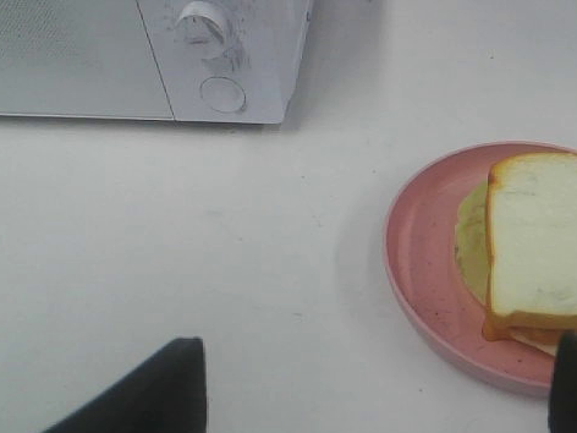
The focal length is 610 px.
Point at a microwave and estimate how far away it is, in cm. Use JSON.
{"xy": [157, 36], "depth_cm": 45.9}
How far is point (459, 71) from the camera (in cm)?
59.2
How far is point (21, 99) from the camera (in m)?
0.51
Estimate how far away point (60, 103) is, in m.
0.51
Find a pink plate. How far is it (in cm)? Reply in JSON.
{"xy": [437, 302], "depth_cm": 41.5}
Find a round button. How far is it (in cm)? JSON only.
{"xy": [223, 94], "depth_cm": 49.6}
